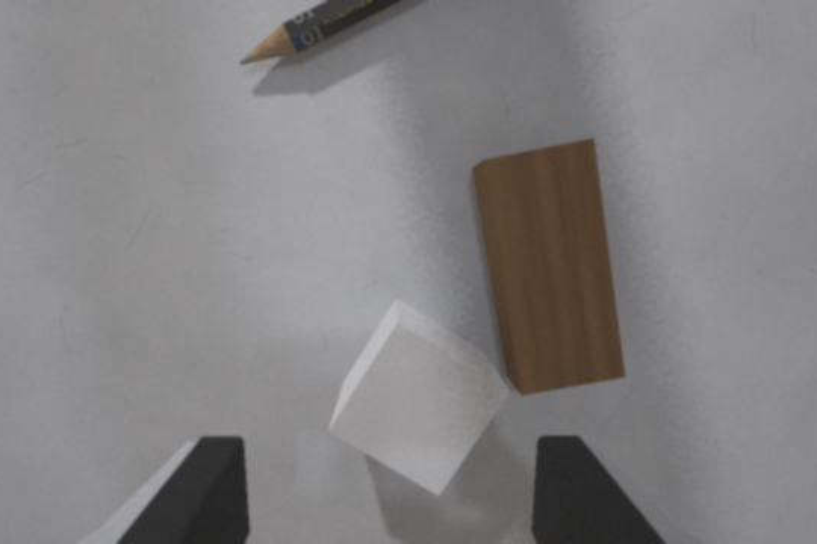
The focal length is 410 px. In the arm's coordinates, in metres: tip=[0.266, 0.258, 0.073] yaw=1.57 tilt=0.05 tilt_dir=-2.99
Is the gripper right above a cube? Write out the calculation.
Cube: at (418, 398)
Where the gripper would land: (391, 419)
Error right in the image ≈ 0.007 m
Error up in the image ≈ 0.006 m
Image right, in the arm's axes = (cos(yaw), sin(yaw)) = (cos(1.57), sin(1.57)) = (0.001, 1.000)
Image up, in the arm's axes = (-sin(yaw), cos(yaw)) = (-1.000, 0.001)
Move = error right × image right + error up × image up = 0.007 × (0.001, 1.000) + 0.006 × (-1.000, 0.001) = (-0.006, 0.007) m
Target = tip + move = (0.266, 0.258) + (-0.006, 0.007) = (0.260, 0.265) m
Length of the move = √((-0.006)² + 0.007²) = 0.009 m
Lined up (within 0.02 m)? 0.009 < 0.02, so yes
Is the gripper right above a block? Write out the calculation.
Block: at (549, 266)
Where the gripper would land: (391, 419)
Error right in the image ≈ 0.045 m
Error up in the image ≈ 0.037 m
Image right, in the arm's axes = (cos(yaw), sin(yaw)) = (cos(1.57), sin(1.57)) = (0.001, 1.000)
Image up, in the arm's axes = (-sin(yaw), cos(yaw)) = (-1.000, 0.001)
Move = error right × image right + error up × image up = 0.045 × (0.001, 1.000) + 0.037 × (-1.000, 0.001) = (-0.037, 0.045) m
Target = tip + move = (0.266, 0.258) + (-0.037, 0.045) = (0.229, 0.303) m
Length of the move = √((-0.037)² + 0.045²) = 0.058 m
Lined up (within 0.02 m)? 0.058 ≥ 0.02, so no
